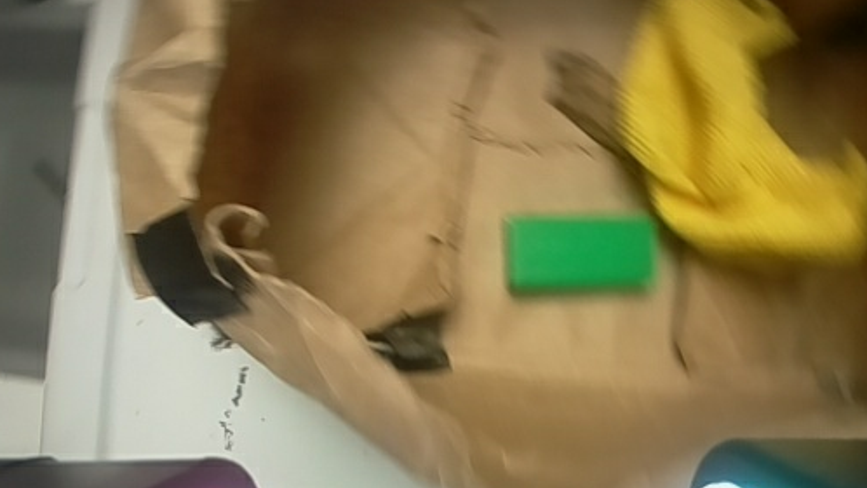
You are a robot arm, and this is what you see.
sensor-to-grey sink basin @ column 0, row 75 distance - 31.0 cm
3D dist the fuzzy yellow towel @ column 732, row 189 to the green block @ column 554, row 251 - 7.1 cm
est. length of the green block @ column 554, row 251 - 6.1 cm
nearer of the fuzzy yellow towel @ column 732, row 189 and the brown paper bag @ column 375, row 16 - the fuzzy yellow towel
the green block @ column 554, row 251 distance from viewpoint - 23.5 cm
